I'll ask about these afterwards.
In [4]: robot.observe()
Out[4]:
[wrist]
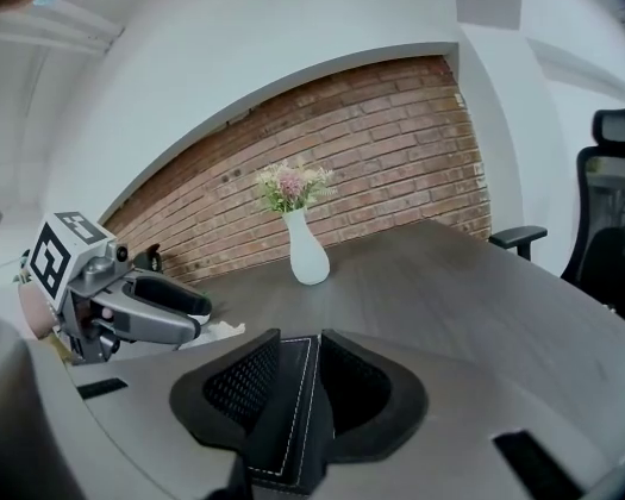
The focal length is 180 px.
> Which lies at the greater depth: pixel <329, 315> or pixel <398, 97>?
pixel <398, 97>
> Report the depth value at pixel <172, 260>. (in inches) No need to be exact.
36
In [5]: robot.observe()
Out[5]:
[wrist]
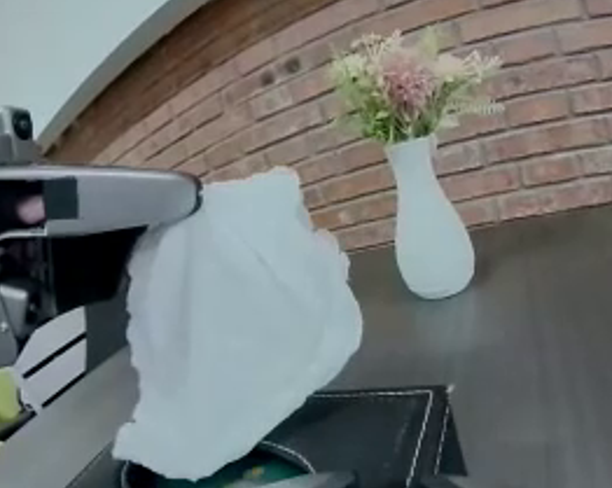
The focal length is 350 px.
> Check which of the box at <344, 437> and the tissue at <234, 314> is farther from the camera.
tissue
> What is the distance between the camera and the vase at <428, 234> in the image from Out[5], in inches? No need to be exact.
17
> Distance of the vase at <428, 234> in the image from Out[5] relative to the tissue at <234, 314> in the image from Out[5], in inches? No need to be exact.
13
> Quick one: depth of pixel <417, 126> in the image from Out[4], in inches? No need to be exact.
23
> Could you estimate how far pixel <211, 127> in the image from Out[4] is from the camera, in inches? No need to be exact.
24
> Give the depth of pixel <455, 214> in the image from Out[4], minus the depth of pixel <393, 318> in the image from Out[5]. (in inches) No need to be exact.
9
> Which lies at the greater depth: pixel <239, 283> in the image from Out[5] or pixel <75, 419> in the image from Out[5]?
pixel <75, 419> in the image from Out[5]
